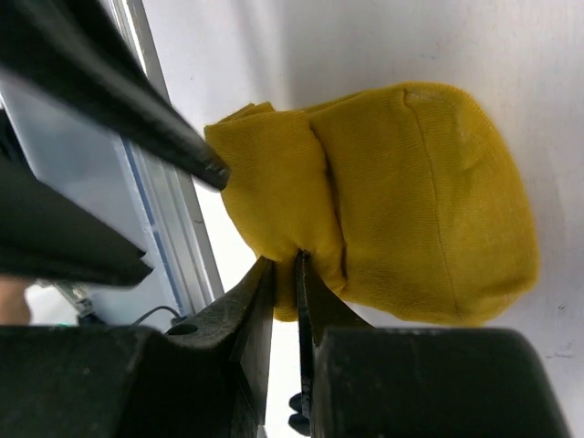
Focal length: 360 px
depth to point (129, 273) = 3.4 inches
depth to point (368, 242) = 5.0 inches
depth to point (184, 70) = 7.5 inches
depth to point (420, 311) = 4.9 inches
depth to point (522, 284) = 3.9 inches
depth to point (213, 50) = 6.6 inches
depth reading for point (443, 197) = 4.1 inches
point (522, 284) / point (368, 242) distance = 1.9 inches
